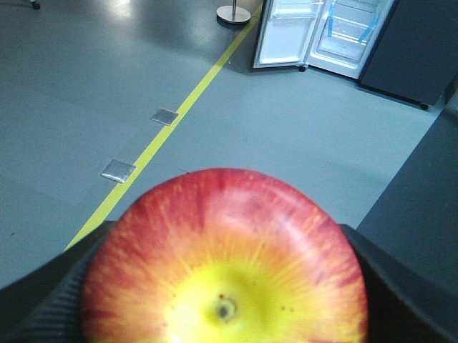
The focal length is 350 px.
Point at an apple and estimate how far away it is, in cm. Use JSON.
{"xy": [225, 264], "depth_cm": 8.6}
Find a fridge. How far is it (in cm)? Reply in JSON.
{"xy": [347, 32], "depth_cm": 226.1}
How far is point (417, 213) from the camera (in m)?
0.845
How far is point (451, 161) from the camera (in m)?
0.764
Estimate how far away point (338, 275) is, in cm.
8.8
